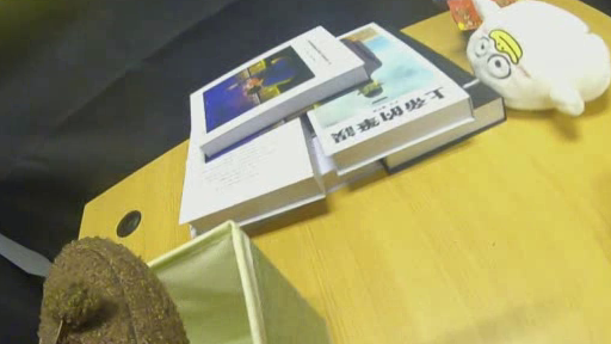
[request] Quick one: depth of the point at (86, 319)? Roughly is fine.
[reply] About 12 cm.
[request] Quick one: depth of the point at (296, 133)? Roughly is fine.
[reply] About 45 cm.
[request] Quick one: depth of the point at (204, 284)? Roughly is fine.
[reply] About 27 cm.
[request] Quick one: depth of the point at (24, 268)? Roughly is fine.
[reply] About 78 cm.
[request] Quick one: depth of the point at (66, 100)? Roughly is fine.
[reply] About 65 cm.
